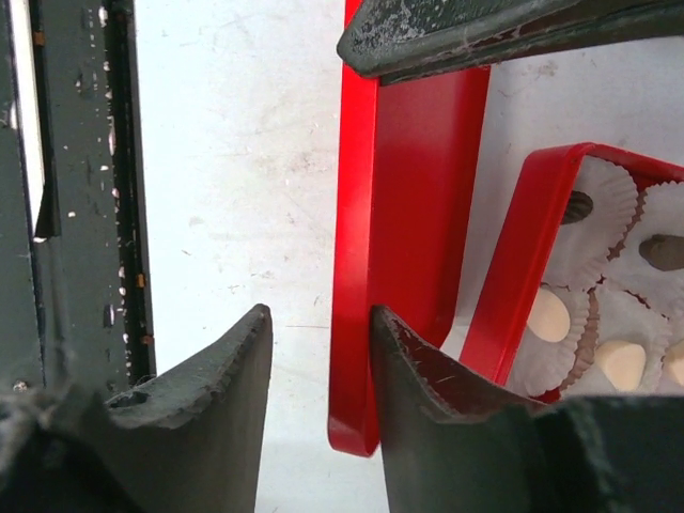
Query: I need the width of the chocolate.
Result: About 3.2 cm across.
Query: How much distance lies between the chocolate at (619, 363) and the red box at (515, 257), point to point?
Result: Close to 11.3 cm.
